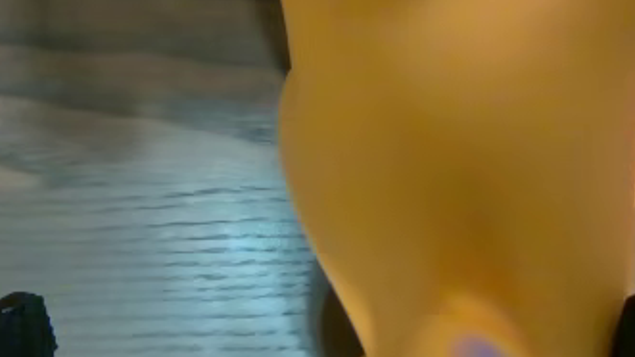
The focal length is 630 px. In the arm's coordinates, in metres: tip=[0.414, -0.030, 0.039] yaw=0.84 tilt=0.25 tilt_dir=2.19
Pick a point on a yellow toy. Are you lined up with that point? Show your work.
Yellow toy: at (472, 254)
Spot straight below the gripper: (304, 210)
Gap right in the picture ≈ 0.021 m
Gap up in the picture ≈ 0.015 m, ignoring height (the point only appears below the landing spot because of the viewpoint)
Picture right, in the arm's axes = (cos(yaw), sin(yaw)) = (cos(0.84), sin(0.84)) = (0.667, 0.745)
Picture up, in the arm's axes = (-sin(yaw), cos(yaw)) = (-0.745, 0.667)
Move = gap right * picture right + gap up * picture up = 0.021 * (0.667, 0.745) + 0.015 * (-0.745, 0.667) = (0.003, 0.026) m
Goal = tip + move = (0.414, -0.030) + (0.003, 0.026) = (0.417, -0.004) m
Distance to move = sqrt(0.003^2 + 0.026^2) = 0.026 m
Lined up (within 0.02 m)? 0.026 >= 0.02, so no
